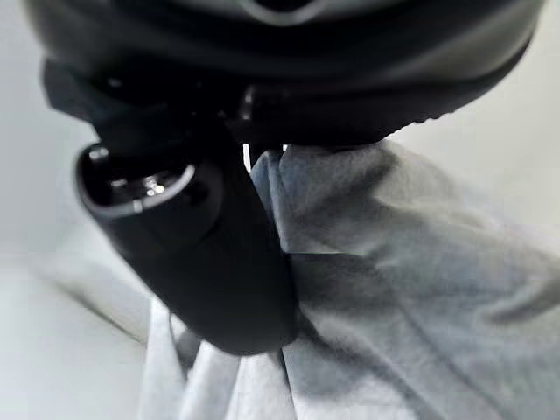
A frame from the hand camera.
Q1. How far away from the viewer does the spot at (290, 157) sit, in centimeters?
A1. 7.8

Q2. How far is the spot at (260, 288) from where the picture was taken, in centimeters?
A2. 6.9

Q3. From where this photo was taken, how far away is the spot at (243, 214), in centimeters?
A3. 6.1

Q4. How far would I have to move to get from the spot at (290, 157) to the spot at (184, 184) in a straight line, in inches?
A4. 1.5

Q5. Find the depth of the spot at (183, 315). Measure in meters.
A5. 0.070

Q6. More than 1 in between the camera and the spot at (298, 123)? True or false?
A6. true

